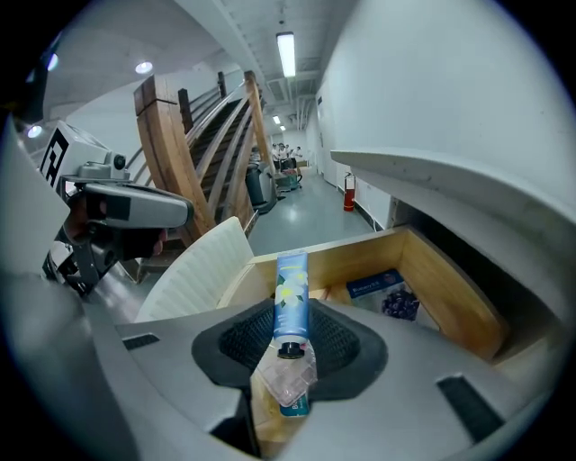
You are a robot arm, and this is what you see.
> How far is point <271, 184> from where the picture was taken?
220.5 cm
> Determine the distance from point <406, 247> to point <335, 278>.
14.4 cm
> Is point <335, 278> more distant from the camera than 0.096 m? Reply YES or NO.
YES
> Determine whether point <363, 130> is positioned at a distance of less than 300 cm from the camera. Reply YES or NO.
YES
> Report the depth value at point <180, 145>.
46.5 cm
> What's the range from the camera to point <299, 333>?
9.0 cm
